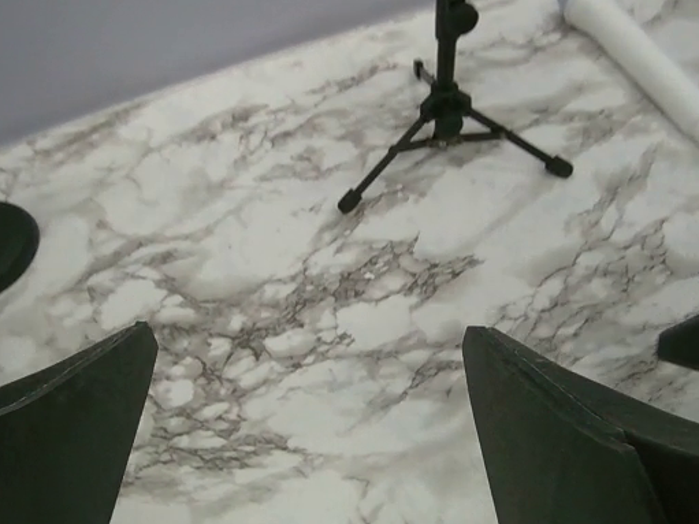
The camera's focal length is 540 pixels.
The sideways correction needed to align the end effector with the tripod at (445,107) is 3.8 inches to the right.
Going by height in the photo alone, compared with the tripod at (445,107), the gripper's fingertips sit lower.
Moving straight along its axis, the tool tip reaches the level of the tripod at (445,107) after 11.9 inches.
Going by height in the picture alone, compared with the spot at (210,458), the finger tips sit higher.
